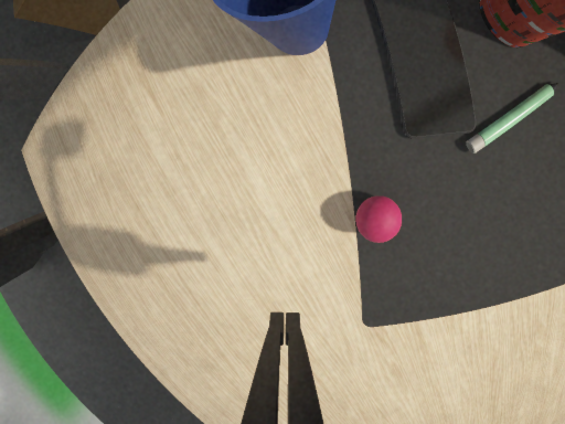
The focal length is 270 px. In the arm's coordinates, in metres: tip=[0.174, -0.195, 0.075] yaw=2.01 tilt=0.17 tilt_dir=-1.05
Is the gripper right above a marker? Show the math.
Marker: pixel (510, 118)
Going straight down, the gripper lands at: (302, 257)
Gap right in the image ≈ 0.191 m
Gap up in the image ≈ 0.153 m
Image right, in the arm's axes = (cos(yaw), sin(yaw)) = (cos(2.01), sin(2.01)) = (-0.425, 0.905)
Image up, in the arm's axes = (-sin(yaw), cos(yaw)) = (-0.905, -0.425)
Move = gap right * image right + gap up * image up = 0.191 * (-0.425, 0.905) + 0.153 * (-0.905, -0.425) = (-0.220, 0.108) m
Goal = tip + move = (0.174, -0.195) + (-0.220, 0.108) = (-0.046, -0.087) m
Distance to move = sqrt((-0.220)^2 + 0.108^2) = 0.245 m
Lined up (within 0.02 m)? 0.245 >= 0.02, so no
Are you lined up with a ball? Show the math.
Ball: pixel (379, 219)
Going straight down, the gripper lands at: (302, 257)
Gap right in the image ≈ 0.063 m
Gap up in the image ≈ 0.057 m
Image right, in the arm's axes = (cos(yaw), sin(yaw)) = (cos(2.01), sin(2.01)) = (-0.425, 0.905)
Image up, in the arm's axes = (-sin(yaw), cos(yaw)) = (-0.905, -0.425)
Move = gap right * image right + gap up * image up = 0.063 * (-0.425, 0.905) + 0.057 * (-0.905, -0.425) = (-0.078, 0.033) m
Goal = tip + move = (0.174, -0.195) + (-0.078, 0.033) = (0.096, -0.162) m
Distance to move = sqrt((-0.078)^2 + 0.033^2) = 0.085 m
Lined up (within 0.02 m)? 0.085 >= 0.02, so no
